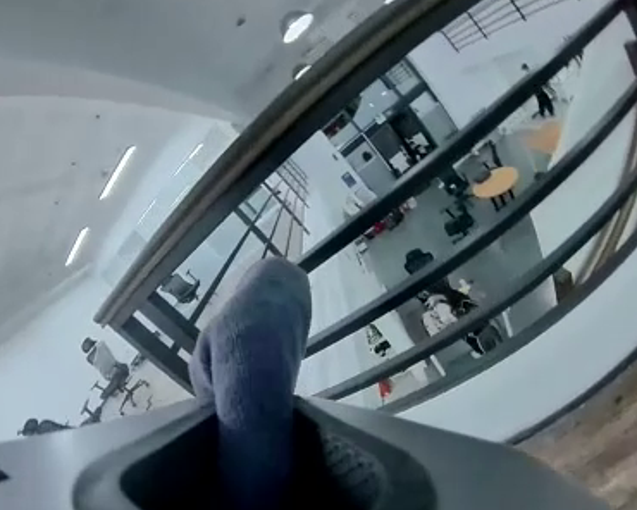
- Find the real distance, not the image one, between point (167, 193) and point (197, 173).
[a] 4.07 m
[b] 0.87 m
[c] 1.88 m
[d] 8.82 m
- b
- Now determine: point (305, 159) or point (167, 193), which is farther from the camera?
[a] point (167, 193)
[b] point (305, 159)
- b
- What depth does the camera see point (463, 231) at?
[a] 7.92 m
[b] 5.65 m
[c] 2.87 m
[d] 4.03 m
- b
- checking depth order, point (343, 307) or point (197, 173) nearer the camera?
[a] point (197, 173)
[b] point (343, 307)
- b
- For this photo, is point (427, 166) or point (401, 224) closer to the camera?
[a] point (401, 224)
[b] point (427, 166)
- b
- how far between point (343, 307) and point (463, 231)
[a] 53.73 m
[b] 5.09 m
[c] 11.17 m
[d] 24.50 m
- b
- Now find how far point (401, 224) is from point (305, 159).
[a] 3.62 m
[b] 1.91 m
- a
